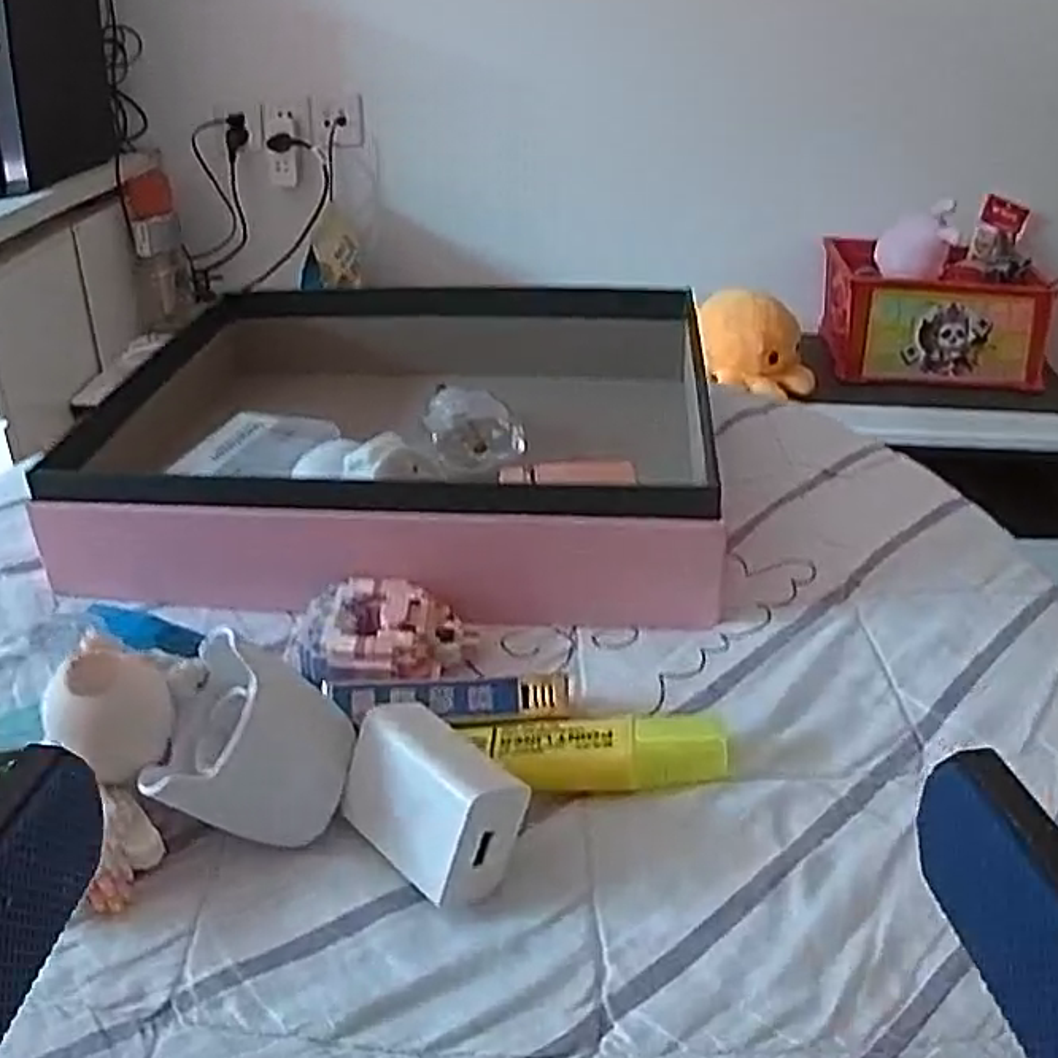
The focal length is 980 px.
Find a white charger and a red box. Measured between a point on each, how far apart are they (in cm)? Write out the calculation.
White charger: pixel (428, 795), depth: about 25.2 cm
Red box: pixel (966, 329), depth: about 128.9 cm
Difference across the image: about 75.0 cm
Depth difference = 128.9 - 25.2 = 103.7 cm
Total distance = sqrt(difference across the image^2 + depth difference^2) = sqrt(75.0^2 + 103.7^2) = 128.0 cm
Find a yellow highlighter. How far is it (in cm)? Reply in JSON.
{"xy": [658, 752], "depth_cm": 28.6}
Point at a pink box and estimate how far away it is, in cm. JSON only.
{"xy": [596, 372], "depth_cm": 56.6}
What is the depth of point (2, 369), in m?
1.182
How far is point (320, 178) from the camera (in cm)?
152.1
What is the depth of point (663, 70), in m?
1.385
